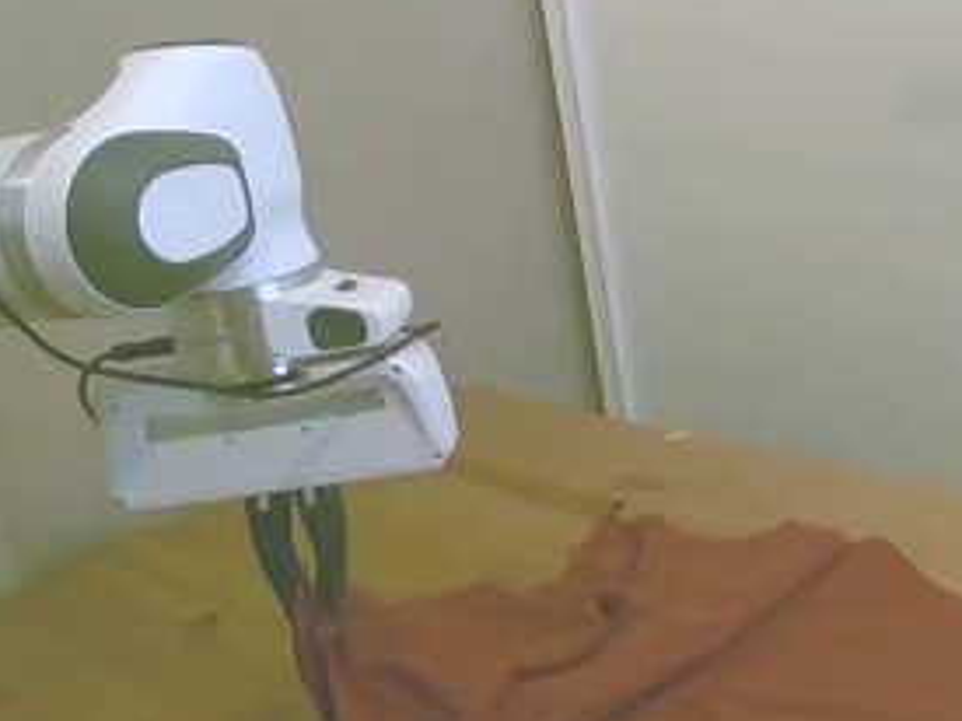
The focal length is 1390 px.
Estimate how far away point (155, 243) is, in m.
0.655
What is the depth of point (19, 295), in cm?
66.9
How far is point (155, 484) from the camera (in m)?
0.785
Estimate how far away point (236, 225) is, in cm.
69.6
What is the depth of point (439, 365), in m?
0.787
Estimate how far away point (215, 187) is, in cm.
68.4
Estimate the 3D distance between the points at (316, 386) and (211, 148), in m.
0.153
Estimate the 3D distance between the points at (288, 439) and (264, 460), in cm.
1.9
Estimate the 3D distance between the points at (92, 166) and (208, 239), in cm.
6.6
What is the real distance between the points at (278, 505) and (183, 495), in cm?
5.3
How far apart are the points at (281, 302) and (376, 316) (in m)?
0.051
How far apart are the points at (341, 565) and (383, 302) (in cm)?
16.7
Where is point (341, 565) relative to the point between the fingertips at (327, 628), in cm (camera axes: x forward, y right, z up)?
-0.7, 1.0, 3.9
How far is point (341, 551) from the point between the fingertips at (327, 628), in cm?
4.9
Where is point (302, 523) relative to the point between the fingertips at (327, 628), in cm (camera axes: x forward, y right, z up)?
-2.5, -0.8, 6.7
